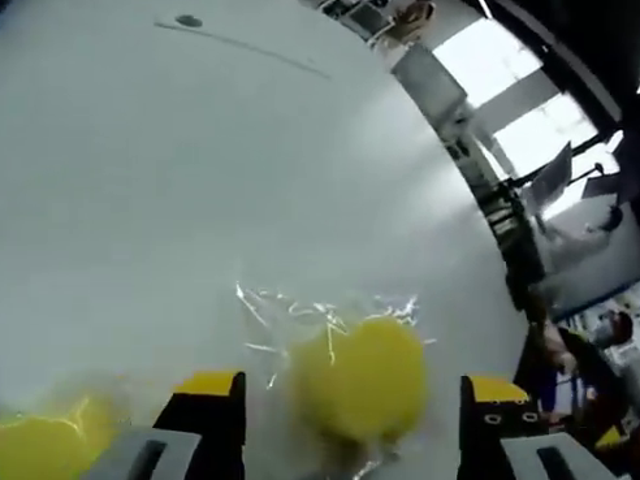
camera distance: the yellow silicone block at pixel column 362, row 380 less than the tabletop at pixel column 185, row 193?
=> Yes.
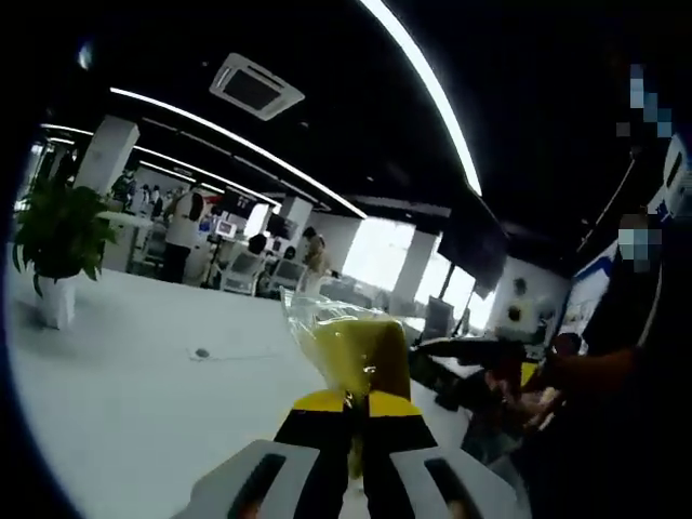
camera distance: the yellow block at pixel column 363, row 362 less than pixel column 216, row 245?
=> Yes.
